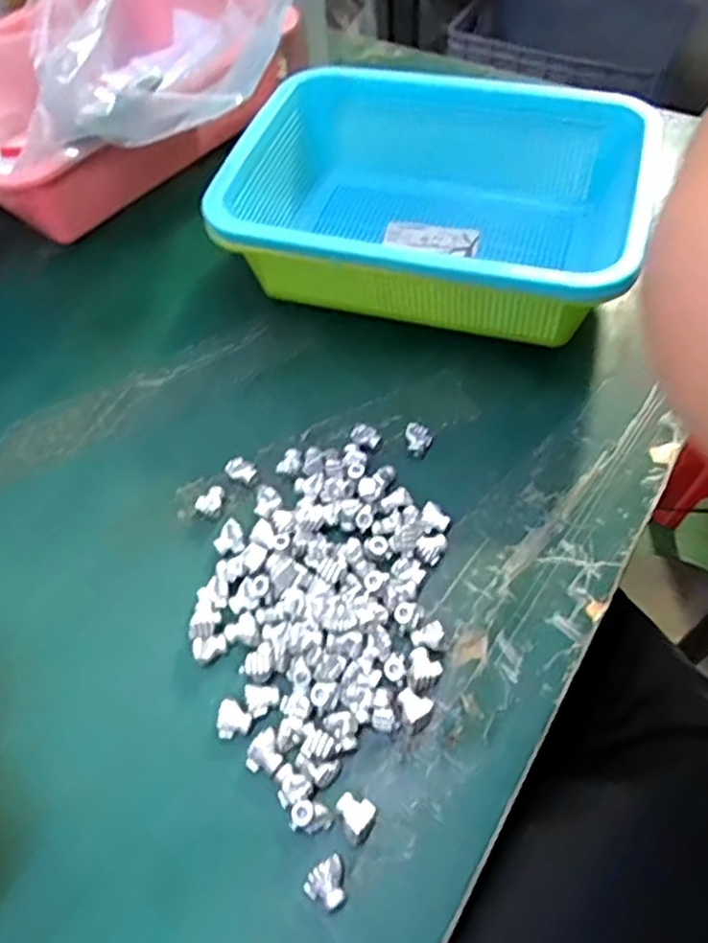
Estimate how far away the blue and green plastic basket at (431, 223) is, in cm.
46.7
